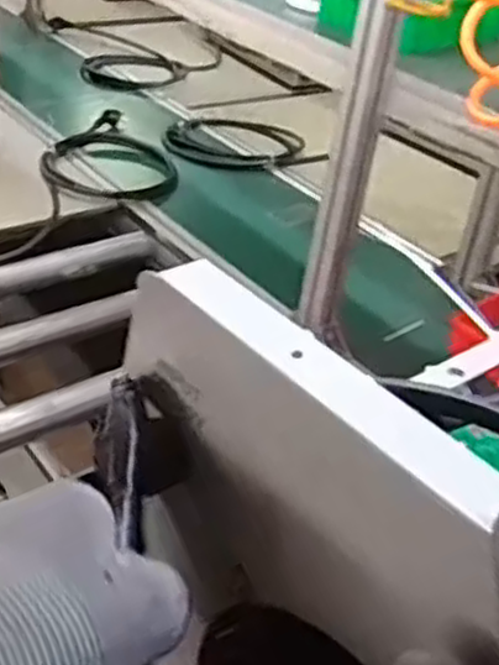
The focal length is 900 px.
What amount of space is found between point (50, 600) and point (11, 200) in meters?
1.316

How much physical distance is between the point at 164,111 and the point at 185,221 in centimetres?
47.0

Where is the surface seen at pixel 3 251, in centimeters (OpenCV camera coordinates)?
(-40.6, -13.4, 145.5)

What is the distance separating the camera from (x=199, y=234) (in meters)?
1.562

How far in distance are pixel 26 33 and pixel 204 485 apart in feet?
7.771

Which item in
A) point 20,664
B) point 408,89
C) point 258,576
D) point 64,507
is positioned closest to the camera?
point 20,664

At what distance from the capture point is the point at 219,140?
6.187 ft

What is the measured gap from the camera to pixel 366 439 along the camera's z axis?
290 millimetres

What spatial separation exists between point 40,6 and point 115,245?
1305 mm

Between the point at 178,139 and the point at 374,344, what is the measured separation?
0.728 m

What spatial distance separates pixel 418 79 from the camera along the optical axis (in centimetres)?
106.5

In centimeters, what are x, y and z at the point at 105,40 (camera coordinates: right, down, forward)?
(-39.6, -80.3, 237.4)

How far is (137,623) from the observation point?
28.2 centimetres

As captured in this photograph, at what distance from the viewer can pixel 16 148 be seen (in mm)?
1658

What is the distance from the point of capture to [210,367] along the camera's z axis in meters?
0.339

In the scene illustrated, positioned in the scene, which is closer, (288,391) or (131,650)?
(131,650)

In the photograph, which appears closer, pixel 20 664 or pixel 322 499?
pixel 20 664

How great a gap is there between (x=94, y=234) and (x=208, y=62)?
93.4 centimetres

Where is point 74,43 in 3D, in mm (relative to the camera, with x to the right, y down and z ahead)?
(-485, -799, 2387)

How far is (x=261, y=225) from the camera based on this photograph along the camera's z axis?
5.196 ft

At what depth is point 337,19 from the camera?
1157 millimetres

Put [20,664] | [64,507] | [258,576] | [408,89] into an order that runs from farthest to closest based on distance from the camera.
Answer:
1. [408,89]
2. [258,576]
3. [64,507]
4. [20,664]

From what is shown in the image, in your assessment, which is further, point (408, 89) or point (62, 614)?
point (408, 89)
